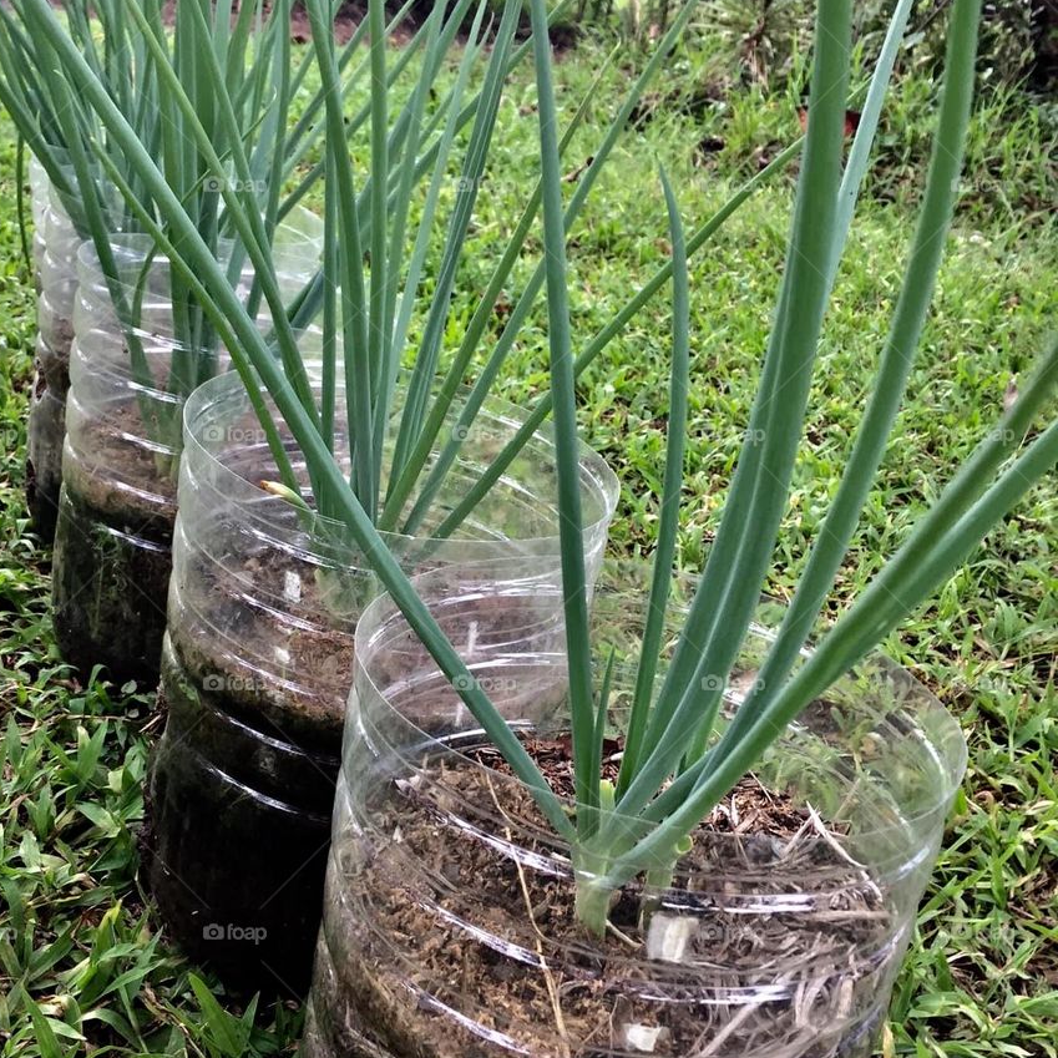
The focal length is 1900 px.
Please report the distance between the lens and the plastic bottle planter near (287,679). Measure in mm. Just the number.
904
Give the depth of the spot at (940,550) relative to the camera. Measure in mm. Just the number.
627
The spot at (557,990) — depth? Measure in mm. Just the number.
713
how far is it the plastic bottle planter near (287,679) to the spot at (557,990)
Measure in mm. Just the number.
250
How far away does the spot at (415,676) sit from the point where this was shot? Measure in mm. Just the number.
821
